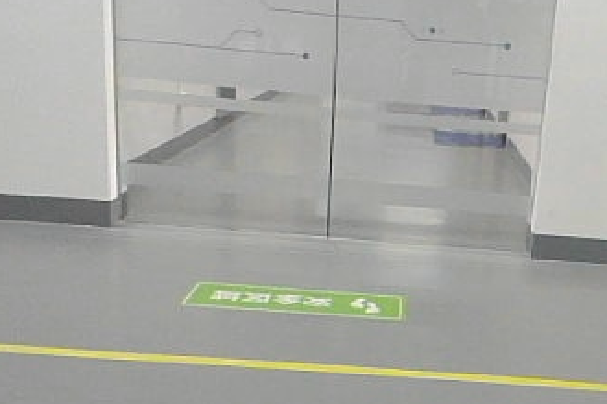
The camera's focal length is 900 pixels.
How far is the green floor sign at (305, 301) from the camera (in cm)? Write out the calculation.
Real size ≈ 75.6 cm
Edge pixels: (189, 292), (405, 309)
Size in pixels = sqrt((405 - 189)^2 + (309 - 292)^2) = 217 px
Distance from the camera = focal length * real size / size in pixels = 900 * 75.6 / 217 = 313.5 cm
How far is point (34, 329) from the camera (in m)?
2.717
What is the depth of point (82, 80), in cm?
376.3
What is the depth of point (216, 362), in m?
2.573
